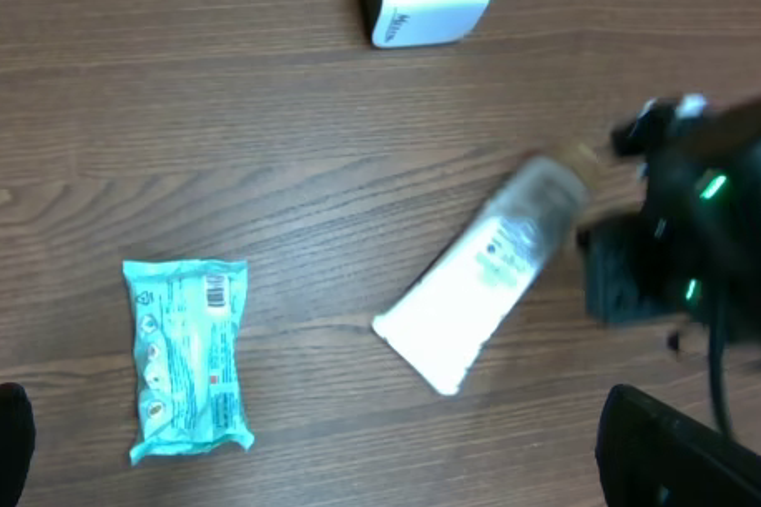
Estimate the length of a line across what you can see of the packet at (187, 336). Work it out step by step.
Physical size ≈ 12.9 cm
Edge pixels: (185, 259), (192, 454)
Size in the image = √((192 − 185)² + (454 − 259)²) = 195 px
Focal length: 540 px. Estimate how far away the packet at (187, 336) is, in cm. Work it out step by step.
Depth = focal length × physical size / size in the image = 540 × 12.9 / 195 = 35.7 cm
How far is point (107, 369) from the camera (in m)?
0.366
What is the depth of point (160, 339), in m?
0.356
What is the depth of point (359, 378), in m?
0.395
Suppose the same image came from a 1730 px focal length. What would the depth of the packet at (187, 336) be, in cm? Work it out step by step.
Depth = focal length × physical size / size in the image = 1730 × 12.9 / 195 = 114.4 cm
